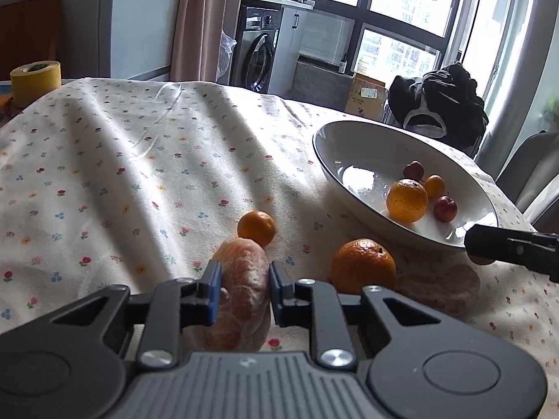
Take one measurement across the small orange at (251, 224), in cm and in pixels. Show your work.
Actual size ≈ 2.5 cm
Endpoints: (239, 219), (274, 235)
Apparent size = sqrt((274 - 239)^2 + (235 - 219)^2) = 38 px
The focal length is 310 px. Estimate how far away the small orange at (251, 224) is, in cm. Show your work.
Distance from the camera = focal length * actual size / apparent size = 310 * 2.5 / 38 = 20.4 cm
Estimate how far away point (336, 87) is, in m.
2.513
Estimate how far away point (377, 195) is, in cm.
27.6
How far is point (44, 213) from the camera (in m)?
0.191
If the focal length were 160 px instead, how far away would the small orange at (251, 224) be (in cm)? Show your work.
Distance from the camera = focal length * actual size / apparent size = 160 * 2.5 / 38 = 10.5 cm
